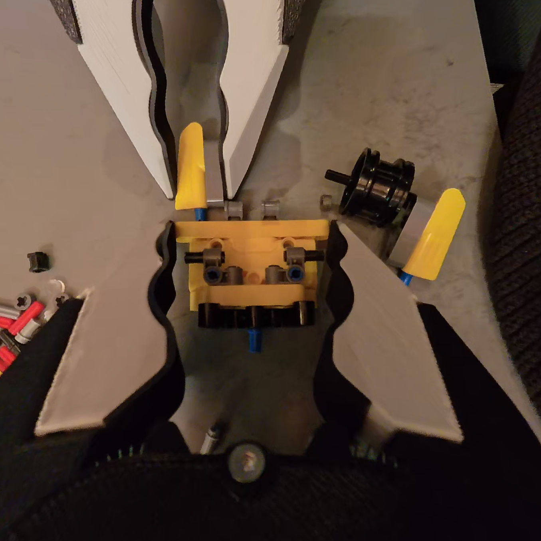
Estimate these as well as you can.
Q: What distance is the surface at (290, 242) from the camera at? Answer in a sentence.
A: The surface at (290, 242) sits 5.7 inches from the camera.
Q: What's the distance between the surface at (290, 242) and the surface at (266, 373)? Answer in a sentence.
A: As the crow flies, the surface at (290, 242) to the surface at (266, 373) is 2.3 inches.
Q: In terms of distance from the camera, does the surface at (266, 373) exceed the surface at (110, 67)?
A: yes
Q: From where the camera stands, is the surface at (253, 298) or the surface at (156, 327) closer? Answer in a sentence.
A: Of the surface at (253, 298) and the surface at (156, 327), the shallower in depth is the surface at (156, 327).
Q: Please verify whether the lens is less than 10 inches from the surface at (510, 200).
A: yes
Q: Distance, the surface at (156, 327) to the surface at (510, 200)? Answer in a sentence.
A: The distance separating the surface at (156, 327) and the surface at (510, 200) is roughly 6.1 inches.
